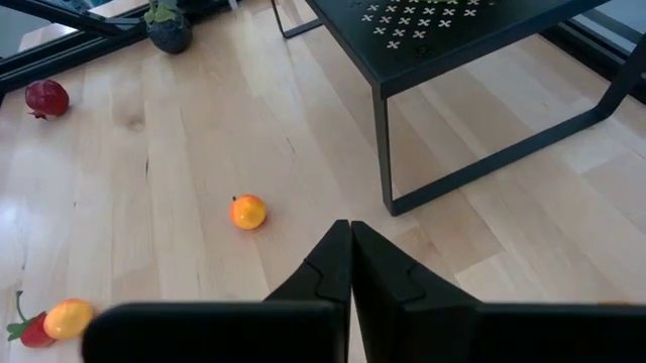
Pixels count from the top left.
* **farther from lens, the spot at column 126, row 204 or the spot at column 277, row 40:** The spot at column 277, row 40
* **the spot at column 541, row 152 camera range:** 29.6 centimeters
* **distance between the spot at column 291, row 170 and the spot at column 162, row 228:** 14.3 centimeters
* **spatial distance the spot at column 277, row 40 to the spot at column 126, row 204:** 29.2 centimeters
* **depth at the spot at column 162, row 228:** 33.0 centimeters
